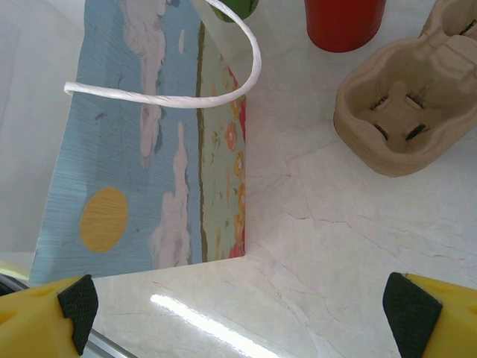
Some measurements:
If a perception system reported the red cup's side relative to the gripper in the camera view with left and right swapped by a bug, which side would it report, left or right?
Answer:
Left.
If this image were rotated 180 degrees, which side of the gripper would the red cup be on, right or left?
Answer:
Left.
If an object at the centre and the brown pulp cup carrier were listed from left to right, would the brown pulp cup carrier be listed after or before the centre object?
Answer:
After.
